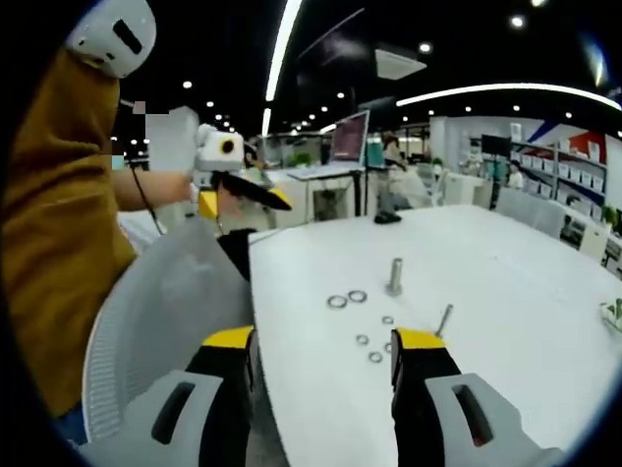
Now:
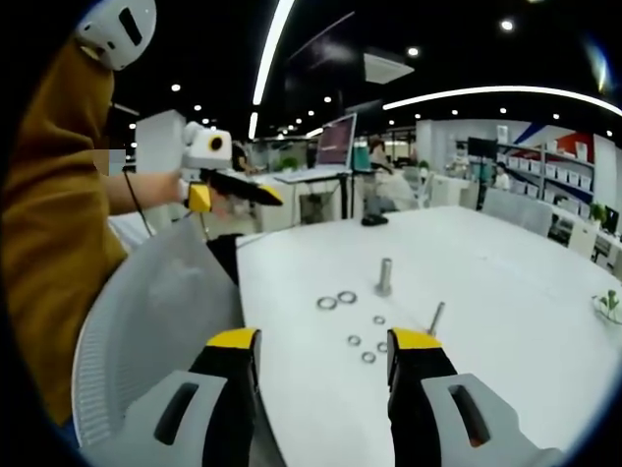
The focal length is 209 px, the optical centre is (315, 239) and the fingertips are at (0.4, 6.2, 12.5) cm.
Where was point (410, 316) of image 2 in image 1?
[419, 316]
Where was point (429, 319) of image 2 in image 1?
[438, 320]
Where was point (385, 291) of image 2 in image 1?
[395, 291]
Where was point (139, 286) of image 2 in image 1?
[148, 287]
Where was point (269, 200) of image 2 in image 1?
[279, 203]
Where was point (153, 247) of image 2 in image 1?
[163, 247]
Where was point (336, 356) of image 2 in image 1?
[344, 355]
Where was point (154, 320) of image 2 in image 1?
[167, 314]
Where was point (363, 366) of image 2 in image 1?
[370, 365]
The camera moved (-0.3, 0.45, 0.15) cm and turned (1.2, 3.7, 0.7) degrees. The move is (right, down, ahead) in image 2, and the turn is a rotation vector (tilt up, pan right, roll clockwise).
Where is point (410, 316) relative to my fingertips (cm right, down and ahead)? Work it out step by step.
In image 1: (419, 316)
Lens distortion: too large to triangulate
Estimated depth ≈ 29.1 cm
Right of the camera ≈ 15.0 cm
Down from the camera ≈ 12.2 cm
Offset = (right, down, depth) - fingertips = (15.0, 12.2, 29.1) - (0.4, 6.2, 12.5) = (14.6, 6.0, 16.6) cm
Between the fingers? no
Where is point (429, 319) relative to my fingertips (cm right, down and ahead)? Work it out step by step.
In image 1: (438, 320)
Lens distortion: too large to triangulate
Estimated depth ≈ 27.6 cm
Right of the camera ≈ 18.0 cm
Down from the camera ≈ 12.6 cm
Offset = (right, down, depth) - fingertips = (18.0, 12.6, 27.6) - (0.4, 6.2, 12.5) = (17.6, 6.4, 15.1) cm
Between the fingers? no
